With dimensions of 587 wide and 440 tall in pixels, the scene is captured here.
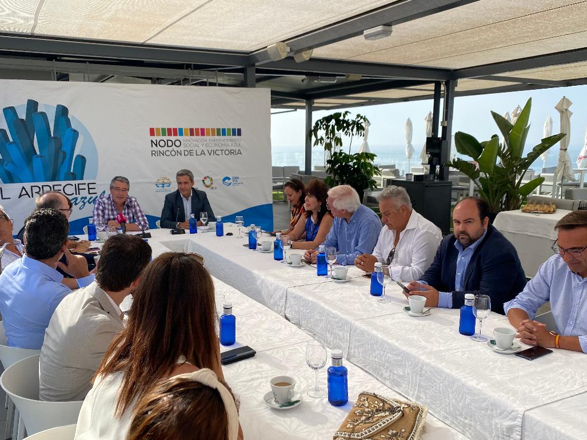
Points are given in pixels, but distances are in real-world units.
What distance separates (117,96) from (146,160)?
2.81ft

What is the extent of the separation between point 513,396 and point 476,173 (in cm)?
598

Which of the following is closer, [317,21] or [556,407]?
[556,407]

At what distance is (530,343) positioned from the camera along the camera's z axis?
2.07 m

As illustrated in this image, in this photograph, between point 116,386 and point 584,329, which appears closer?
point 116,386

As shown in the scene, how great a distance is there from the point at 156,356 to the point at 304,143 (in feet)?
37.4

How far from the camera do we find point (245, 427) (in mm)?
1491

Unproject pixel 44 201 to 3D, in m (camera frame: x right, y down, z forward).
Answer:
(-1.94, -0.14, 3.66)

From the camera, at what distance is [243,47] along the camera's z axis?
5985mm

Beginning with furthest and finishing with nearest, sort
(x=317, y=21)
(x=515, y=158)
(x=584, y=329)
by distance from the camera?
(x=515, y=158) > (x=317, y=21) > (x=584, y=329)

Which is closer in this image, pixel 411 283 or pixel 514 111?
pixel 411 283

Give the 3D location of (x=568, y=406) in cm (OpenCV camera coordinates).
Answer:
(91, 62, 160)

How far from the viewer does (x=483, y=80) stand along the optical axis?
29.2 feet

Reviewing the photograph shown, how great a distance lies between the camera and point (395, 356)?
211cm

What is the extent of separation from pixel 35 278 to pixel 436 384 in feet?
5.87

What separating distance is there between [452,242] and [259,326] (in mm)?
1434

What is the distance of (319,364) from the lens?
5.48 ft

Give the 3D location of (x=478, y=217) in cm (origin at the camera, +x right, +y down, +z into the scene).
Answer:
(109, -2, 283)

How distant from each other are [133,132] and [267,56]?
6.47ft

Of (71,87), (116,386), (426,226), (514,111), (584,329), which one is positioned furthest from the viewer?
(514,111)

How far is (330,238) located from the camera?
14.3ft

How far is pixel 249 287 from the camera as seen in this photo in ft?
11.3

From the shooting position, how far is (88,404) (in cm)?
126
